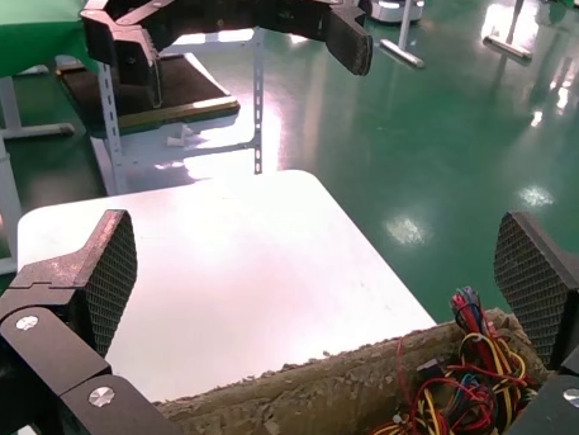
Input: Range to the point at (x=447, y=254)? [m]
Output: 2.06 m
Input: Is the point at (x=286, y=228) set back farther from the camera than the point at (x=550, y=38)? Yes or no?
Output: no
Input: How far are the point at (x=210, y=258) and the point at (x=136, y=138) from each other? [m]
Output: 0.99 m
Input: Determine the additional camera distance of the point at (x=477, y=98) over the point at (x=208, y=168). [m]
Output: 1.34 m
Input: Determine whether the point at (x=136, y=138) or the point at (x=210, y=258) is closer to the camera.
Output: the point at (x=210, y=258)
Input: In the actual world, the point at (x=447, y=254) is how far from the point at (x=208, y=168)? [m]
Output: 0.93 m
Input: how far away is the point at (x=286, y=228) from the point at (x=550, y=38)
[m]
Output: 4.05 m
